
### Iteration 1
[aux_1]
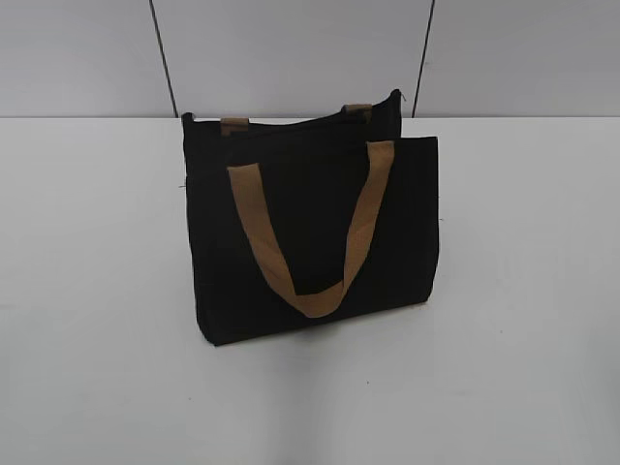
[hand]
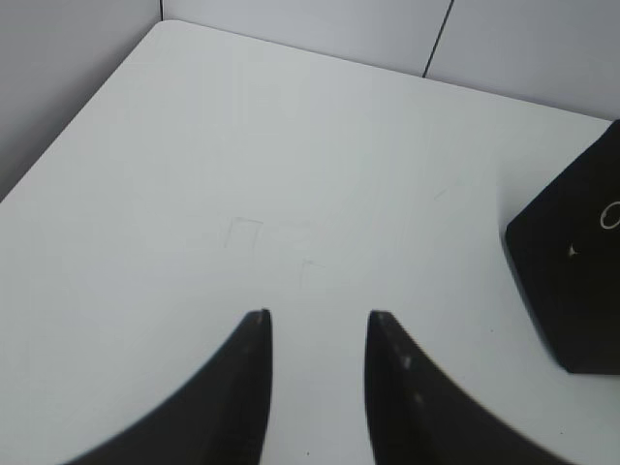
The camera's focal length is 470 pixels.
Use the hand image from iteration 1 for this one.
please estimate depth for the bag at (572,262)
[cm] 37.6 cm
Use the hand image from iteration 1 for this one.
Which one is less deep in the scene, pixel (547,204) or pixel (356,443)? pixel (356,443)

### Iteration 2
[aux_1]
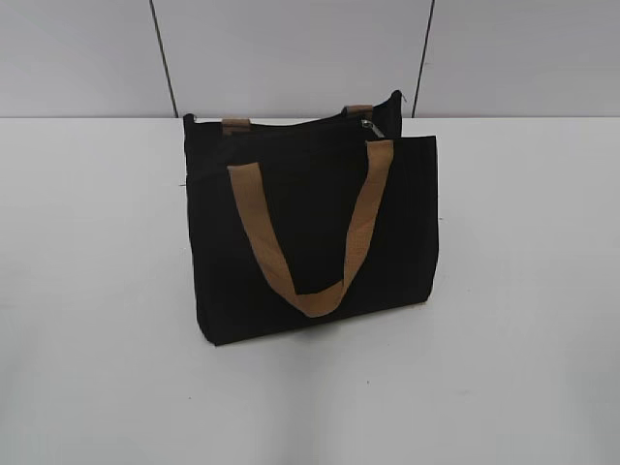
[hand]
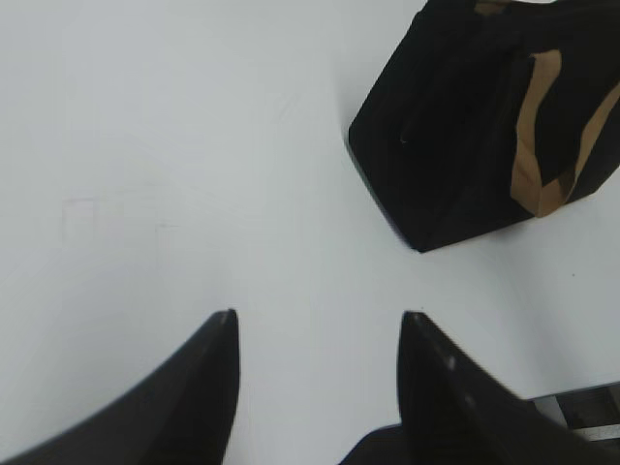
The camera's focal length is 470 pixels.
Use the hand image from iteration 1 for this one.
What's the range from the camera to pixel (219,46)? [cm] 66.0 cm
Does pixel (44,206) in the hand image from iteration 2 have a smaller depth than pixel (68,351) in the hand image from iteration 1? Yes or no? no
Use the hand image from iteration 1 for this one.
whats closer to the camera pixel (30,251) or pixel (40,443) pixel (40,443)
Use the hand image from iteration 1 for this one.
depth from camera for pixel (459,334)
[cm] 38.7 cm
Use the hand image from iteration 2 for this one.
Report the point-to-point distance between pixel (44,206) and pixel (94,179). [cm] 4.6 cm
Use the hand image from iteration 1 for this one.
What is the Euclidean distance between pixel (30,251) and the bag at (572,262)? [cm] 43.3 cm
